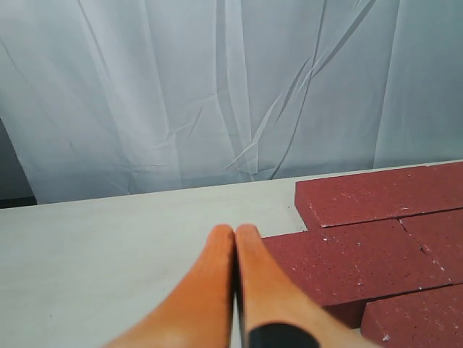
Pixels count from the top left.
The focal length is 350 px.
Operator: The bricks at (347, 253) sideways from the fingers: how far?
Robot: right 14.8 cm
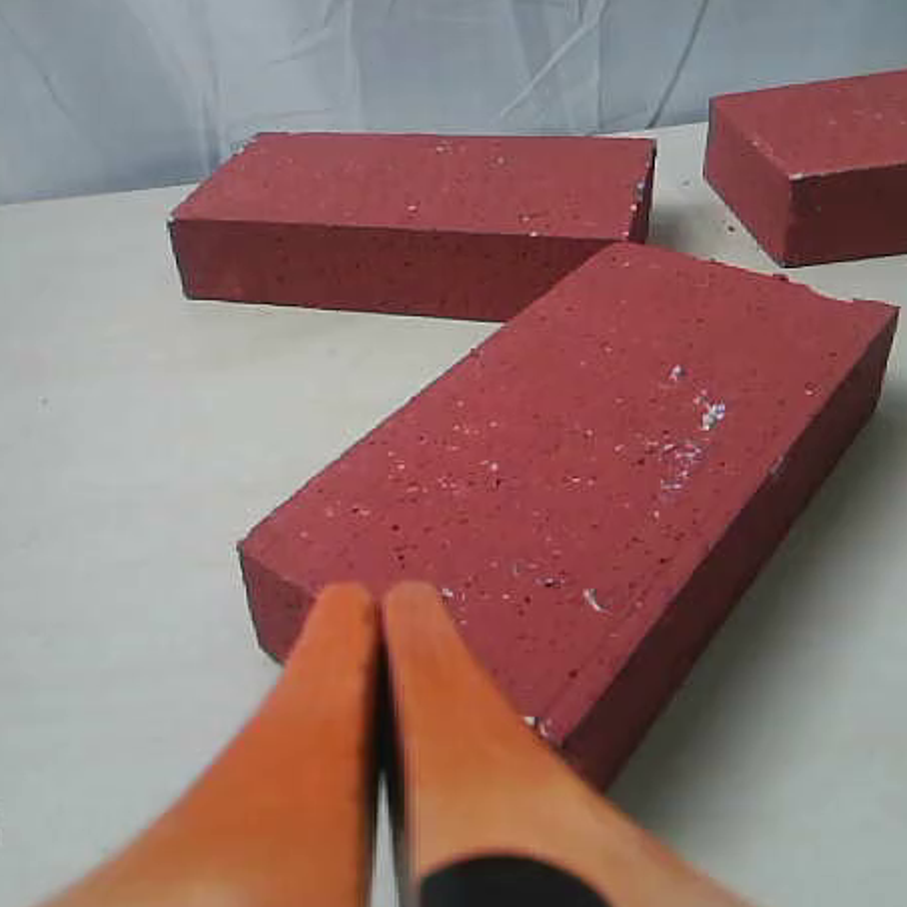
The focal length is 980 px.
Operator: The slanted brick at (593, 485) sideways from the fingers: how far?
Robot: right 6.8 cm
